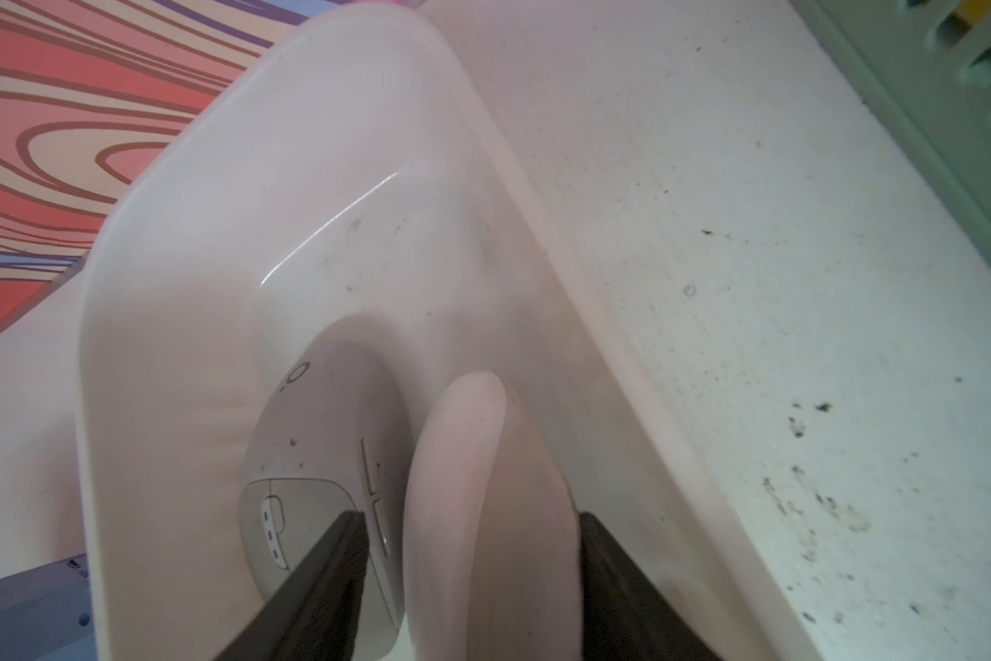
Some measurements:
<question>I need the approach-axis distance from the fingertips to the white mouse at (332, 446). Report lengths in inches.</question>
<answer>About 1.0 inches.</answer>
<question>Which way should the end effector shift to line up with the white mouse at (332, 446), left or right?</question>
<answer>Left for the white mouse at (332, 446).</answer>
